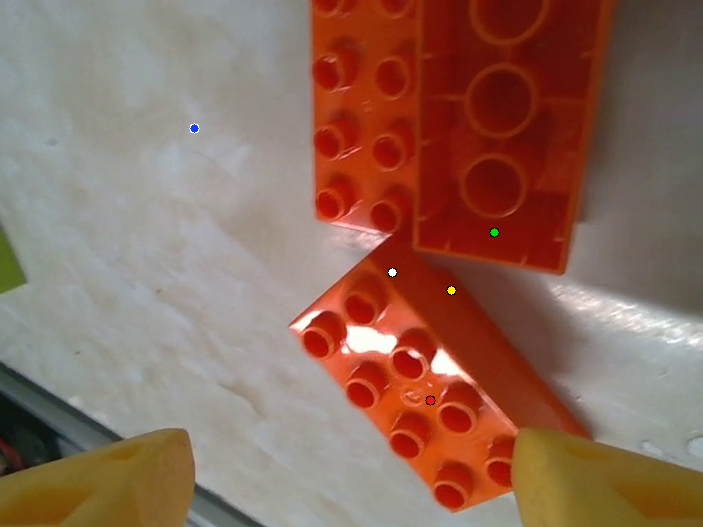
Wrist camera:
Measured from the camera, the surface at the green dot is 10.0 cm away.
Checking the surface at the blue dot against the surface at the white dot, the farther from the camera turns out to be the surface at the blue dot.
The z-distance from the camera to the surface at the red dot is 11.1 cm.
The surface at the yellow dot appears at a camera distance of 12.3 cm.
